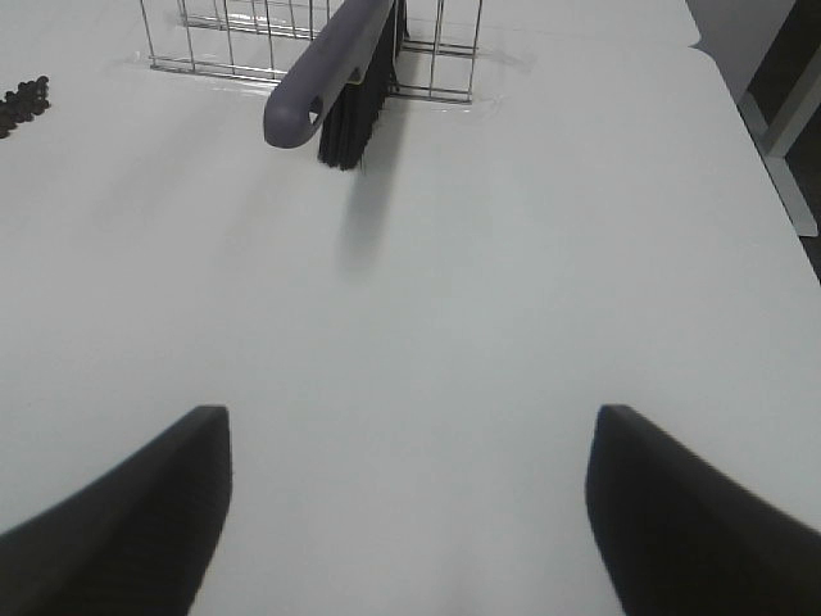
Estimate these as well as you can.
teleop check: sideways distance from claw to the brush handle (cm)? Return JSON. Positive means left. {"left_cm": 4.0}
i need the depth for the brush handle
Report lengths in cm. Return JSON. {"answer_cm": 24.4}
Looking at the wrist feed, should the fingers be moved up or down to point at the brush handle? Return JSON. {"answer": "up"}
